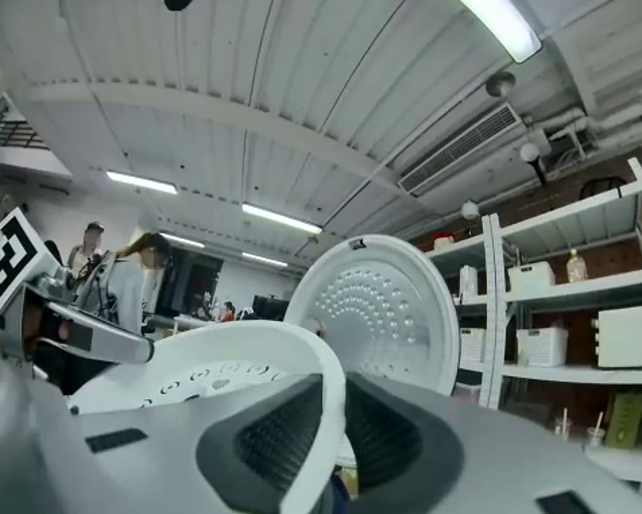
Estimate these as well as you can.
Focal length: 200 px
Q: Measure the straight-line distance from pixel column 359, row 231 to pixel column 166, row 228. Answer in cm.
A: I'd say 446.9 cm.
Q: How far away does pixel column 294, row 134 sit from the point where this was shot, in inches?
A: Somewhere near 70.4 in.
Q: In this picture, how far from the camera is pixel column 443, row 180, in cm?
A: It's roughly 171.8 cm from the lens.
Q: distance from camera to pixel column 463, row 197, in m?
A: Estimated at 1.775 m.
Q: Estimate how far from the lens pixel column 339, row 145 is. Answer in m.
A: I'd estimate 1.925 m.
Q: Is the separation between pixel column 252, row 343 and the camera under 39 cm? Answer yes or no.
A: Yes.
